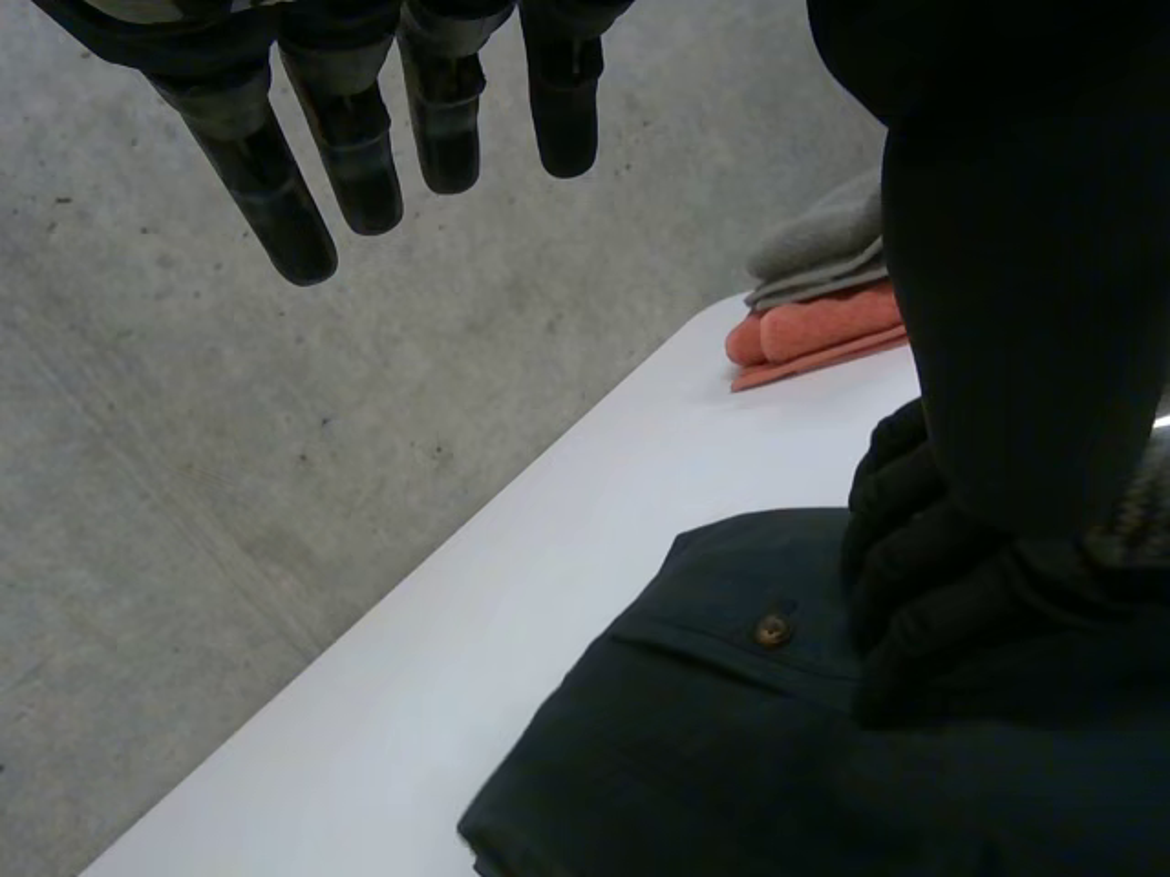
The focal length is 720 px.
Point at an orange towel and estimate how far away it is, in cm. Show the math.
Position in the image: (801, 337)
Opposite edges: (802, 301), (820, 366)
Span in the image = √((820 - 802)² + (366 - 301)²) = 67 px
Physical span ≈ 5.4 cm
Distance from the camera = focal length · physical span / span in the image = 720 · 5.4 / 67 = 58.0 cm
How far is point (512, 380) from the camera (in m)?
0.798
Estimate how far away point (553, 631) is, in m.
0.458
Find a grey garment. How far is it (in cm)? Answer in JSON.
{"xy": [827, 251], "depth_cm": 56.9}
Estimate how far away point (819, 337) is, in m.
0.561
